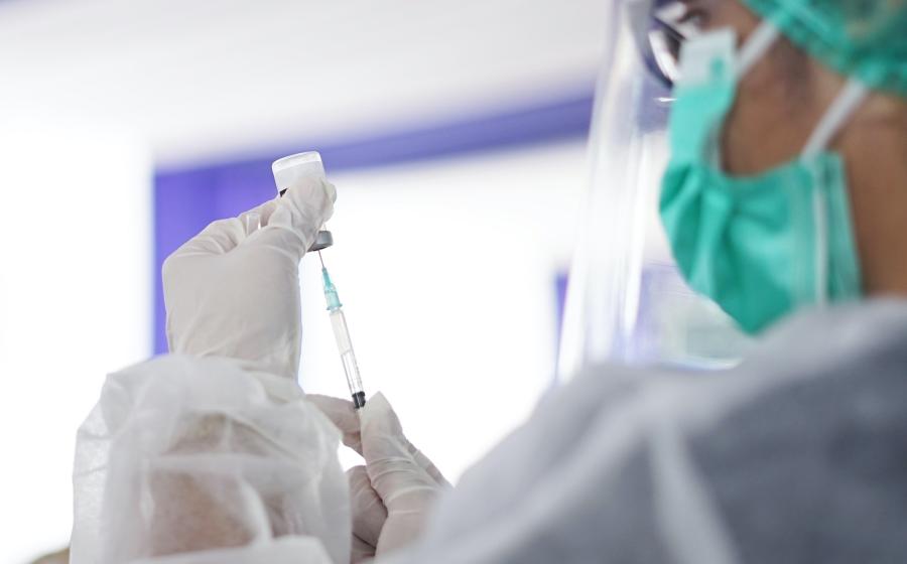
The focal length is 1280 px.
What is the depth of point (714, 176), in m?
0.548
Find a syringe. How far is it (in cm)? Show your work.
Pixel: (343, 339)
Edge pixels: (318, 251), (361, 406)
Span in pixels = √((361 − 318)² + (406 − 251)²) = 161 px
Actual span ≈ 9.8 cm
Depth = focal length × actual span ÷ span in pixels = 1280 × 9.8 ÷ 161 = 77.9 cm
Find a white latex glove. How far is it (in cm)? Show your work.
Pixel: (246, 282)
Edge pixels: (198, 355), (314, 179)
Span in pixels = √((314 − 198)² + (355 − 179)²) = 211 px
Actual span ≈ 11.9 cm
Depth = focal length × actual span ÷ span in pixels = 1280 × 11.9 ÷ 211 = 72.2 cm
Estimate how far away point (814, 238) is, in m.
0.526
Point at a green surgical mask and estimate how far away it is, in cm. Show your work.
Pixel: (757, 213)
Edge pixels: (699, 37), (793, 309)
Span in pixels = √((793 − 699)² + (309 − 37)²) = 288 px
Actual span ≈ 12.2 cm
Depth = focal length × actual span ÷ span in pixels = 1280 × 12.2 ÷ 288 = 54.2 cm
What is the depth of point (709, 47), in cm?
54.6
